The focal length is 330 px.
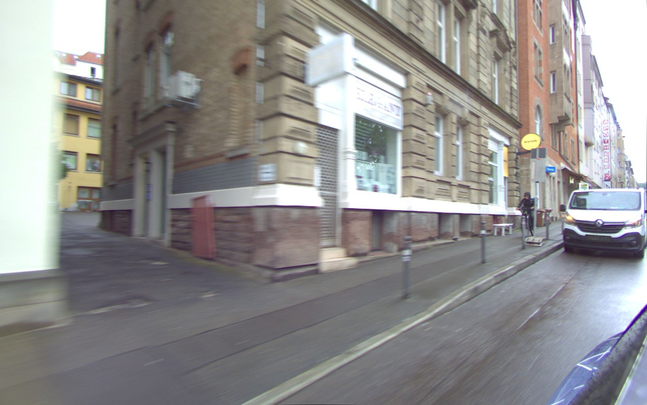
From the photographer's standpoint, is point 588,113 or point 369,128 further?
point 588,113

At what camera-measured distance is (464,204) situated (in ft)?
37.8

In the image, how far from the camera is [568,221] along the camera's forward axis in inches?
401

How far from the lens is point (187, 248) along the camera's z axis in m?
8.10

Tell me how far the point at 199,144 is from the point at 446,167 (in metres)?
7.74

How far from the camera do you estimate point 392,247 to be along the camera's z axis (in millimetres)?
8478

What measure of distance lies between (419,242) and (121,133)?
11.1m

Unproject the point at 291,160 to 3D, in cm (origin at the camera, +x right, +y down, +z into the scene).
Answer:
(-48, -63, 584)

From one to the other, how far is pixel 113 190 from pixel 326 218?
9.96 meters

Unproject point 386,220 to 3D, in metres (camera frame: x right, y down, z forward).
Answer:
(1.74, 0.55, 8.65)

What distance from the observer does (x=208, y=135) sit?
24.9 feet

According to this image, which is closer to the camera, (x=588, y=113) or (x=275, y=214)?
(x=275, y=214)

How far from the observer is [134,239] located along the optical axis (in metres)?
10.4

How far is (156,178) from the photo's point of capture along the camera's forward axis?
998 cm

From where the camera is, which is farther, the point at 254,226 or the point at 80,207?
the point at 80,207

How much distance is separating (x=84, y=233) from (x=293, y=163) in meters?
10.3

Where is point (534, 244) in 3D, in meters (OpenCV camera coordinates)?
(6.62, 1.35, 10.27)

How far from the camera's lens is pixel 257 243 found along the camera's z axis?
5.91 meters

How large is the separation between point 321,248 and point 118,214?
369 inches

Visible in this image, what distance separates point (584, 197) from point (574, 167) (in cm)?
2153

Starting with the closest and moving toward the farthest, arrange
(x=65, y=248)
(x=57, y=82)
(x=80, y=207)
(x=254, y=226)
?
(x=57, y=82), (x=254, y=226), (x=65, y=248), (x=80, y=207)

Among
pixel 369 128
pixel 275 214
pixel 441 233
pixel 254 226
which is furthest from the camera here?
pixel 441 233

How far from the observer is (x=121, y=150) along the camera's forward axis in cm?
1233
